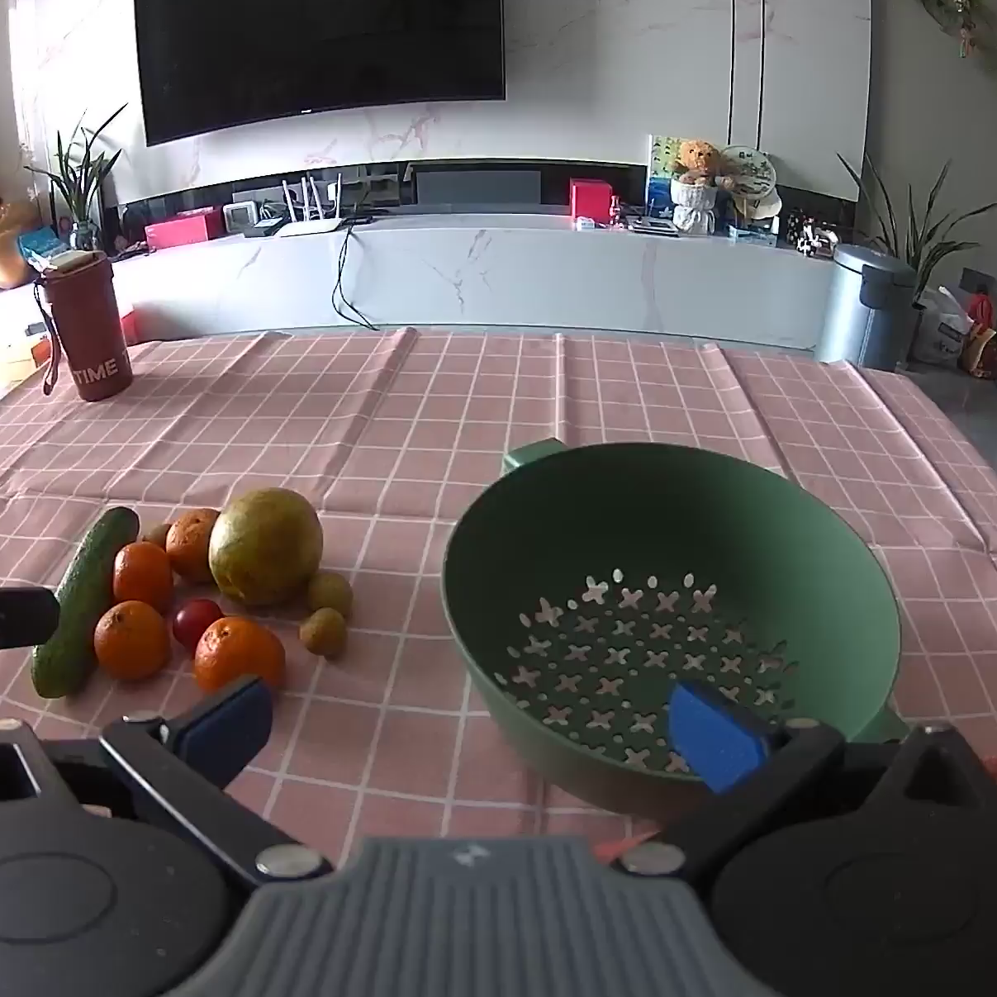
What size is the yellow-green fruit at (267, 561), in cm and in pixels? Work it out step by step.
Physical span ≈ 6.1 cm
Endpoints: (254, 491), (276, 603)
Span in pixels = √((276 − 254)² + (603 − 491)²) = 114 px
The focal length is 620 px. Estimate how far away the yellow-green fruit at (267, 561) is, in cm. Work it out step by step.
Distance = focal length × physical span / span in pixels = 620 × 6.1 / 114 = 33.2 cm
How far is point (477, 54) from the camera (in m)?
1.378
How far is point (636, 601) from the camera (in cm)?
33.6
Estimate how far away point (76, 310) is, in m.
0.517
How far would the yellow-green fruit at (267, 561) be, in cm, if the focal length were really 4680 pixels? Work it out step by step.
Distance = focal length × physical span / span in pixels = 4680 × 6.1 / 114 = 250.4 cm
